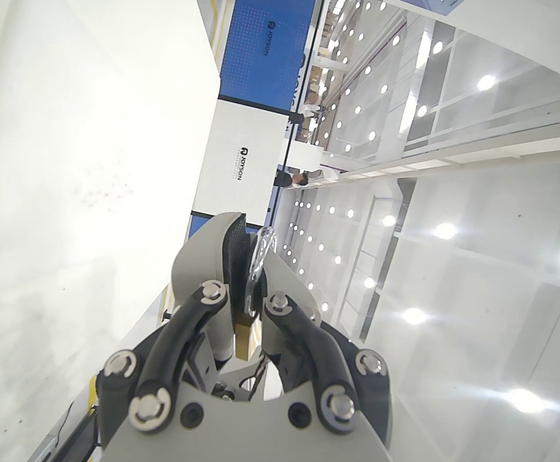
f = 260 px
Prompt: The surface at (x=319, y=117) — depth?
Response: Around 1202 cm.

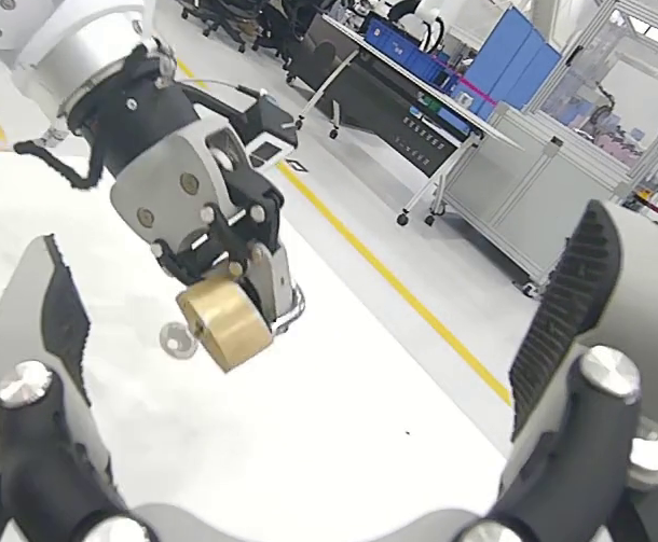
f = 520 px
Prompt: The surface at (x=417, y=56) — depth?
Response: Around 283 cm.

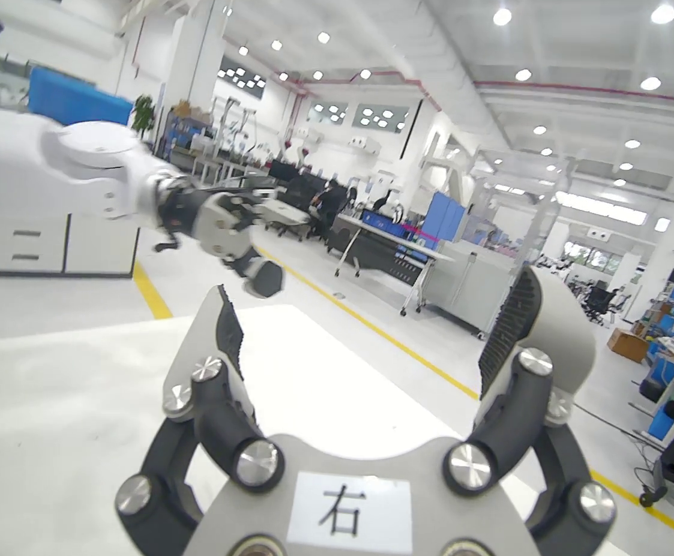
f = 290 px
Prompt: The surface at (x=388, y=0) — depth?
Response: Around 301 cm.

